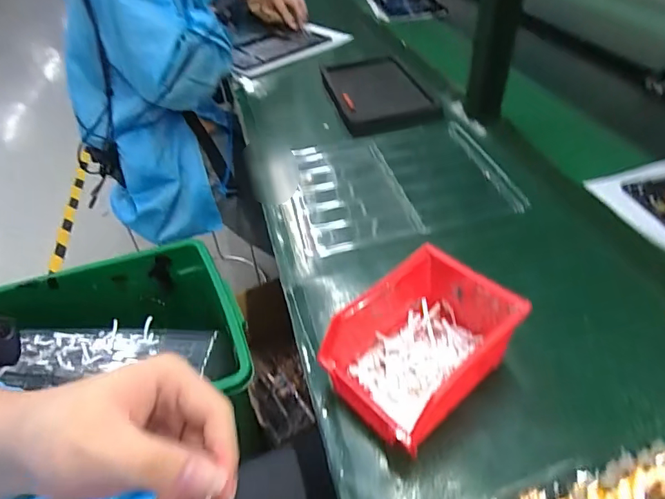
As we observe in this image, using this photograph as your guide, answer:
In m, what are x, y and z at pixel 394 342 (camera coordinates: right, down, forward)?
(0.057, 0.084, 0.415)

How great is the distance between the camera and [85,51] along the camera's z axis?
3.300 ft

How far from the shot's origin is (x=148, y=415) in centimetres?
23.2

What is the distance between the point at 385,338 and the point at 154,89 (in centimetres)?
77.3

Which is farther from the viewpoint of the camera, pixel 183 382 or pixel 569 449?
pixel 569 449

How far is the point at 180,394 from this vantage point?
0.233 m

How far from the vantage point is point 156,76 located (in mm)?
917

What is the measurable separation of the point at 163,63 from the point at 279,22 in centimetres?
42.0

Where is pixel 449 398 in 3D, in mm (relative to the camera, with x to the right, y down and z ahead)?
(94, 119, 366)

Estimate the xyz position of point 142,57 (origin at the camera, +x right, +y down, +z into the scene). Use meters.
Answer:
(-0.390, -0.394, 0.939)

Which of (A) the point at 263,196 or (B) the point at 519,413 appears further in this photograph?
(A) the point at 263,196

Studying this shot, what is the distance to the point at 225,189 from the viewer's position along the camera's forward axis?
42.09 inches

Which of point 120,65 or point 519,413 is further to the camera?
point 120,65

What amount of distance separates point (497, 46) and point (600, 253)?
1.350ft

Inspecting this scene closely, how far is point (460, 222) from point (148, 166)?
79.5cm

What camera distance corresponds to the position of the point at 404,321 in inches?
17.17

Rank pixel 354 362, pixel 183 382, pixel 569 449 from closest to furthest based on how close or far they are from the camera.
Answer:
pixel 183 382
pixel 569 449
pixel 354 362

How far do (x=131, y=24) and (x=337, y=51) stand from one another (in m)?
0.455

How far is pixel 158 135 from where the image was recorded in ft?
3.440

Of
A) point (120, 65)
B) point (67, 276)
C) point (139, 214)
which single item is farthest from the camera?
point (139, 214)

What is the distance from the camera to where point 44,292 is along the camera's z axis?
2.600 ft

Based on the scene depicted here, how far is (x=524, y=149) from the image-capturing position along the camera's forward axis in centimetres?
63.3

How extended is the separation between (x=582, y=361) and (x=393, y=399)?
0.177 m
